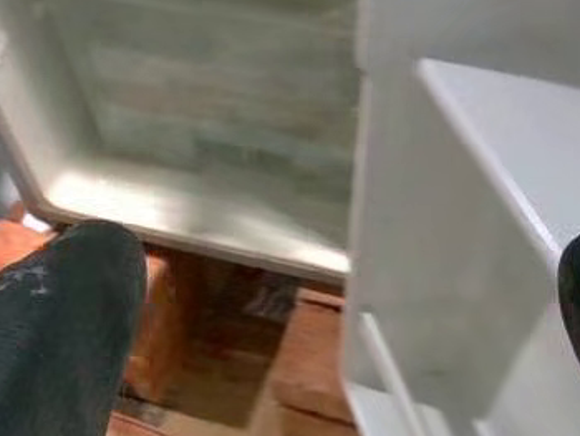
Of the two, the surface at column 174, row 363 and the surface at column 302, row 221, the one nearest the camera is the surface at column 302, row 221.
Relative to the camera, the surface at column 91, row 90 sits at a depth of 69 cm.
Looking through the camera, the surface at column 304, row 358 is about 67 cm away.
In the real scene, the surface at column 91, row 90 and the surface at column 302, row 221 are separated by 25 cm, point to point.
In the depth comparison of the surface at column 290, row 179 and the surface at column 7, row 88, the closer one is the surface at column 7, row 88.
From where the picture was taken, the surface at column 166, row 113 is about 69 cm away.
